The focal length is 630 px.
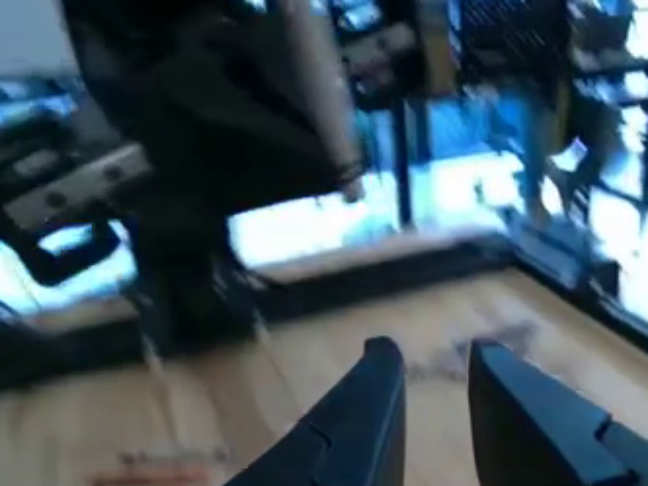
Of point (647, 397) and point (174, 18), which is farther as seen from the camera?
point (647, 397)

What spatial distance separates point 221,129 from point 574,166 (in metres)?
3.027

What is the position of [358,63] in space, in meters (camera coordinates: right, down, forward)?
(0.014, -0.072, 0.257)

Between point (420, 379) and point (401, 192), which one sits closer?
point (420, 379)

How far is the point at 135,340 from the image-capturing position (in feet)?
2.109

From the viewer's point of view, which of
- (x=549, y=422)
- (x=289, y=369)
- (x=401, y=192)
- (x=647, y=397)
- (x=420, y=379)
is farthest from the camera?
(x=401, y=192)

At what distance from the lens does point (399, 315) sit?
0.667 m

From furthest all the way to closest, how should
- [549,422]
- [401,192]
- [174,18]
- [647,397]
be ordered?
[401,192] > [647,397] > [174,18] > [549,422]

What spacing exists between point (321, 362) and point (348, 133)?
439mm

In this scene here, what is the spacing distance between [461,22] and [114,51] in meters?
2.129

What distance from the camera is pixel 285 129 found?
0.639 ft

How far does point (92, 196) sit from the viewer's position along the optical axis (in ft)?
0.732

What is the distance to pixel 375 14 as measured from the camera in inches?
10.13

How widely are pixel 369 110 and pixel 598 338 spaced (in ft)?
1.362

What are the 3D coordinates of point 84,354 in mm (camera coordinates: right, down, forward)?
(-226, 107, 625)

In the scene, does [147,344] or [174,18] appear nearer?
[174,18]

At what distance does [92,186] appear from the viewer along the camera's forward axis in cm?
22.3

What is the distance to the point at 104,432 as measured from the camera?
1.759ft

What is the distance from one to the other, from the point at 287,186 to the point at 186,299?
17.86 inches

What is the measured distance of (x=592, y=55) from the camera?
2.435 meters

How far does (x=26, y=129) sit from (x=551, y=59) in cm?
242.8

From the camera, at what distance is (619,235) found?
2904 mm

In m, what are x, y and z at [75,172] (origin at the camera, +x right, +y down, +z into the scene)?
(-0.083, -0.024, 0.222)
